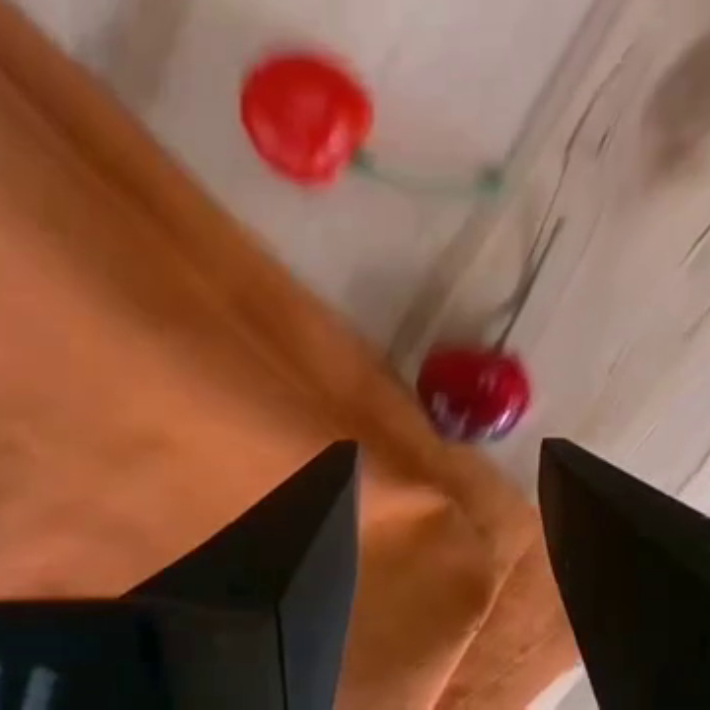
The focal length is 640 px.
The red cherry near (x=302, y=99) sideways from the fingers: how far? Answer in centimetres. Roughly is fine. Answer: 3 cm left.
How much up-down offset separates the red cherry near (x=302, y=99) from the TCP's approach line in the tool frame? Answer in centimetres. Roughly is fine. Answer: 6 cm up.
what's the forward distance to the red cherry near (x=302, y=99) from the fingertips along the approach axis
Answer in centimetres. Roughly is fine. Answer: About 3 cm.
